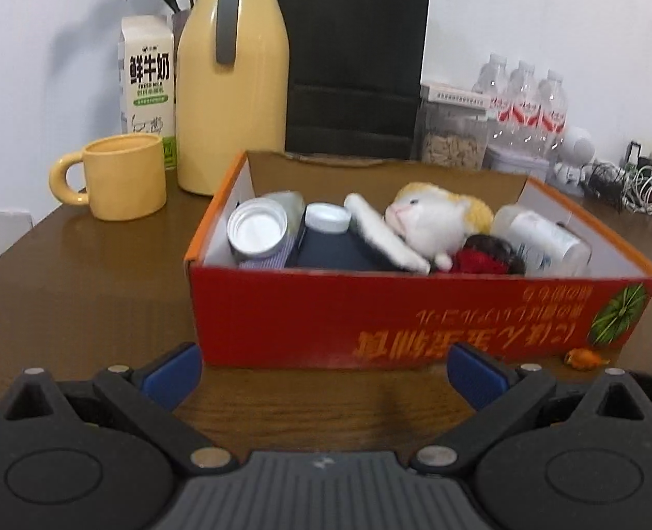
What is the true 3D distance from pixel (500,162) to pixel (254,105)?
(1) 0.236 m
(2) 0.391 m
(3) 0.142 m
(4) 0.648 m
(2) 0.391 m
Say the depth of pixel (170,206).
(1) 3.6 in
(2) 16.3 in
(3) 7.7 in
(2) 16.3 in
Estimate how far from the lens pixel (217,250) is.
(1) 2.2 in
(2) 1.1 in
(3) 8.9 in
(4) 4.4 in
(3) 8.9 in
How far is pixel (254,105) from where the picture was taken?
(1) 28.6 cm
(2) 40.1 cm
(2) 40.1 cm
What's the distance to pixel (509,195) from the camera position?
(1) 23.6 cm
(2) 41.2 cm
(2) 41.2 cm
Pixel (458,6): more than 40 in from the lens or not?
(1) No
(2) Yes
(1) No
